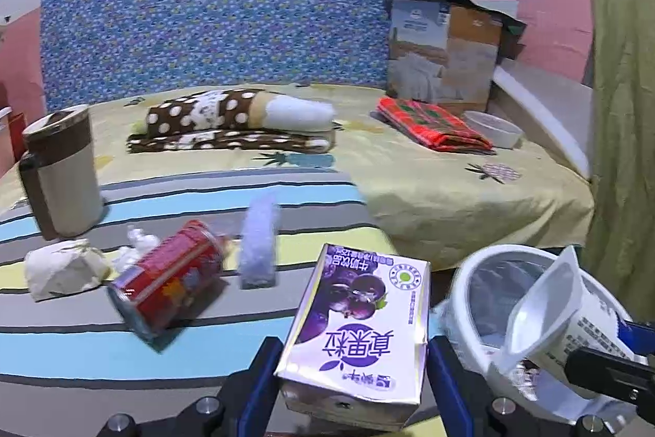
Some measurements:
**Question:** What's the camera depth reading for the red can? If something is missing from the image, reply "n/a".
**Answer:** approximately 19.1 cm

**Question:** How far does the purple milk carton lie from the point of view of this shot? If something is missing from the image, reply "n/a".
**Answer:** approximately 11.6 cm

